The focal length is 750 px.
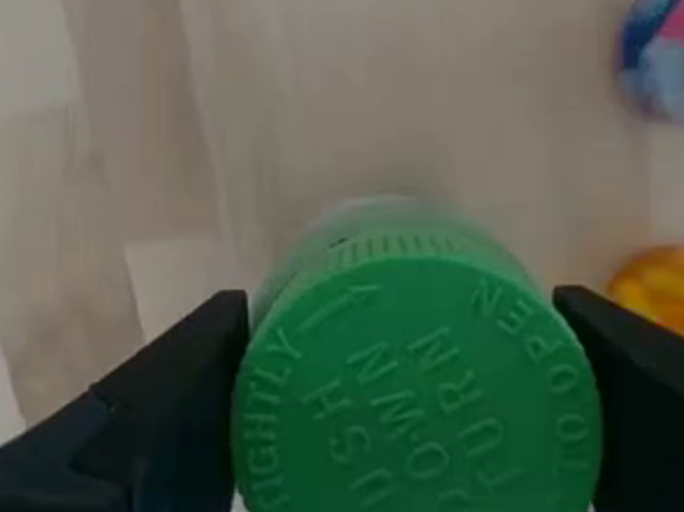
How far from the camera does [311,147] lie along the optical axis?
18.6 cm

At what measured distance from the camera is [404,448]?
0.089 m

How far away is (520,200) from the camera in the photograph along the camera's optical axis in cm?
19.4

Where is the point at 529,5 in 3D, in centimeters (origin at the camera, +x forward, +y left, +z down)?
(17.8, -4.5, -6.1)

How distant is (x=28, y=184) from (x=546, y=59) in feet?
0.516

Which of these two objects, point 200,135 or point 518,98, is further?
point 200,135

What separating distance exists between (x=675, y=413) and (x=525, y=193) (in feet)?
0.407

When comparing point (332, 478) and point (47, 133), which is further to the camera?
point (47, 133)

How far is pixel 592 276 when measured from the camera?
0.203 m

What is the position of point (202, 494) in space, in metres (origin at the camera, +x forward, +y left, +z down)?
(0.082, 0.015, 0.026)

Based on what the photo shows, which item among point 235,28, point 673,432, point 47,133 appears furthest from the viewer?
point 47,133

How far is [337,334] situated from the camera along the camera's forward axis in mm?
86

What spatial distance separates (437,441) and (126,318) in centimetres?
17.6

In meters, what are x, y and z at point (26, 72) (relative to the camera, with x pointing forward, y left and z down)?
(0.218, 0.095, -0.055)

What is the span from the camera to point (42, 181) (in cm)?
22.8

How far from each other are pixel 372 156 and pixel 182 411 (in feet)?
0.408

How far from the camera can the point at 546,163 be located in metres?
0.191

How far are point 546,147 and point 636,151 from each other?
0.023m

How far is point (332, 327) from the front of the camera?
0.085 m

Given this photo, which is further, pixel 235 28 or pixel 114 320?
pixel 114 320

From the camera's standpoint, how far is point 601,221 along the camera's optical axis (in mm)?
197

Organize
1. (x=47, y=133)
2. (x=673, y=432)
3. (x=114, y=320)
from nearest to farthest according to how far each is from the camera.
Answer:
1. (x=673, y=432)
2. (x=47, y=133)
3. (x=114, y=320)
